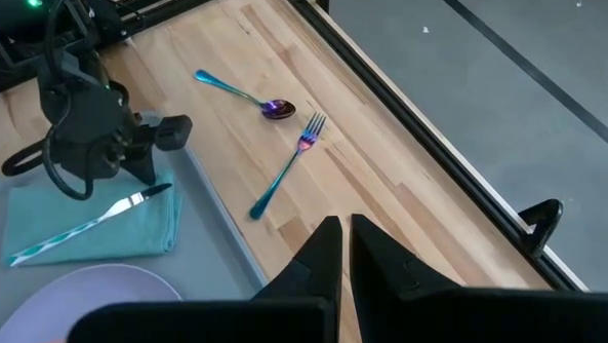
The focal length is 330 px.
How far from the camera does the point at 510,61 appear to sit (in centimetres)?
175.2

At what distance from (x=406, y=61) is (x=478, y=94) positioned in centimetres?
40.2

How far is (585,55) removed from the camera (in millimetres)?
1766

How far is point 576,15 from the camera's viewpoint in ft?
6.195

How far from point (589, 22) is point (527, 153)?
3.390ft

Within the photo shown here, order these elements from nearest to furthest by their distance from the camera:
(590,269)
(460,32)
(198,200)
1. (198,200)
2. (590,269)
3. (460,32)

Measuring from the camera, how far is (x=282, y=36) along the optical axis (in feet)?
2.117

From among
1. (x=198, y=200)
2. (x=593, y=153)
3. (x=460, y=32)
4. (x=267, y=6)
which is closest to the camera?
(x=198, y=200)

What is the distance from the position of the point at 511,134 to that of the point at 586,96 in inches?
19.82

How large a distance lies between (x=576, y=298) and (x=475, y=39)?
83.94 inches

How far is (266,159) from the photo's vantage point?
0.539m

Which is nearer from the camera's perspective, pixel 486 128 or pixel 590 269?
pixel 590 269

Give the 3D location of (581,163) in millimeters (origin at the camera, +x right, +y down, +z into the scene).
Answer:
(1287, -36, 1505)

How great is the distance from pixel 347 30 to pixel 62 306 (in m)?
1.792

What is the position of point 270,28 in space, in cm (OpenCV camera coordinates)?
(-6.6, -28.0, 65.4)

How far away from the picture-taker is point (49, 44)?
0.294 meters

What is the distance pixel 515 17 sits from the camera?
1882mm

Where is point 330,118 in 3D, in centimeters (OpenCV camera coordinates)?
(4.6, -9.0, 57.2)

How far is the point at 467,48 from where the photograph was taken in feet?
5.856

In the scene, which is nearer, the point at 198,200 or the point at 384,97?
the point at 198,200

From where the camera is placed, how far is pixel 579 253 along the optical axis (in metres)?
1.340

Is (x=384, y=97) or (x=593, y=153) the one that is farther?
(x=593, y=153)

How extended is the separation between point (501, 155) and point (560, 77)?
0.623 meters
